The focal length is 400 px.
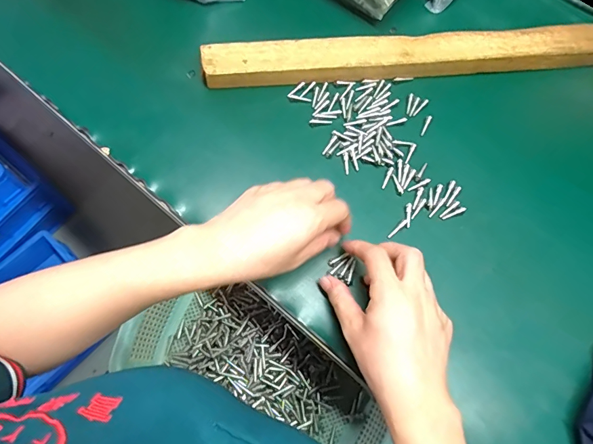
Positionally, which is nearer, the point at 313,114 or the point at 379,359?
the point at 379,359

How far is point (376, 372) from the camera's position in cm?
29.8

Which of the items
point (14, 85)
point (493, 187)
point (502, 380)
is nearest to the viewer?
point (502, 380)

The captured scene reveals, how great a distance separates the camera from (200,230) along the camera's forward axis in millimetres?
300

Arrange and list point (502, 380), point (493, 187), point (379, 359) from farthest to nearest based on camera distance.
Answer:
1. point (493, 187)
2. point (502, 380)
3. point (379, 359)

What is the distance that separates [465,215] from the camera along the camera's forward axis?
407 millimetres

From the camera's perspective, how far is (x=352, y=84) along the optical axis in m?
0.446

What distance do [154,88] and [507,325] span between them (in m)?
0.421

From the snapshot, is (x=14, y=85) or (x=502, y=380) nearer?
(x=502, y=380)

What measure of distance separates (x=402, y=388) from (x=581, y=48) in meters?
0.423

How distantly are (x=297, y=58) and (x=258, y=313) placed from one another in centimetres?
28.8

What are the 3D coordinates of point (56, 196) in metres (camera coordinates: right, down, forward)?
(-0.631, -0.067, 1.030)

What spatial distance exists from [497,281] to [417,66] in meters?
0.236

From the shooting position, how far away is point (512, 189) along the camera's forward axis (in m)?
0.419

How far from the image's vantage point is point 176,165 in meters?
0.405

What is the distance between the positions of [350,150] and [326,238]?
0.116 metres

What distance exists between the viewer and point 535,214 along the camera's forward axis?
41.4 centimetres

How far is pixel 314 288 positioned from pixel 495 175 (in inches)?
8.72

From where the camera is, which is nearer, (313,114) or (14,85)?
(313,114)

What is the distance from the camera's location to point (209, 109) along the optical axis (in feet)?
1.432

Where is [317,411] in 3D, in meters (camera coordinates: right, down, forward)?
(0.023, 0.214, 0.458)

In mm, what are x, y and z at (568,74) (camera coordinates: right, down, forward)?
(302, -165, 470)

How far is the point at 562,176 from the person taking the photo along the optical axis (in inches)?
16.69
